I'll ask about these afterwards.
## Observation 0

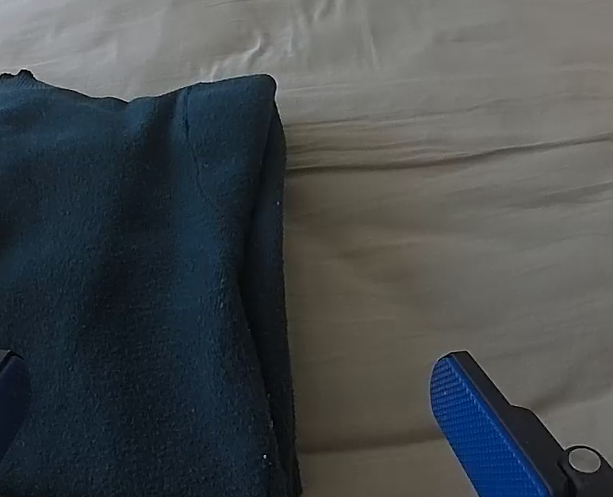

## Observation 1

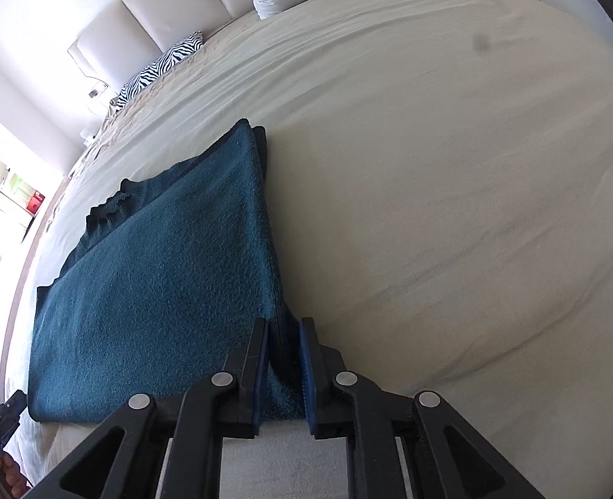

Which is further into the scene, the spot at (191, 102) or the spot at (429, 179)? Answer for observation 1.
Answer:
The spot at (191, 102).
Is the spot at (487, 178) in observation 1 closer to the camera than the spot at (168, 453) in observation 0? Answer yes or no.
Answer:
Yes.
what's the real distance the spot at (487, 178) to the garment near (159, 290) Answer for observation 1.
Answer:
224 millimeters.
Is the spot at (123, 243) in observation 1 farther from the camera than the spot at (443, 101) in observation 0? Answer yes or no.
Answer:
No.
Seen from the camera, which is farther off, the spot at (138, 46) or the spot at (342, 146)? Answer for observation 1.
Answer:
The spot at (138, 46).
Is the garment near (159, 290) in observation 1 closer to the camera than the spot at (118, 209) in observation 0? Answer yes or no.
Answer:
Yes.
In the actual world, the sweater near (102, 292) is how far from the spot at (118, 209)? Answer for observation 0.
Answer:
47 millimeters.
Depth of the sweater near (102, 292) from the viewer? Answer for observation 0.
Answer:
206 millimeters.
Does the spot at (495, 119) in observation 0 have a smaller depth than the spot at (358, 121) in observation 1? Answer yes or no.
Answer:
No.
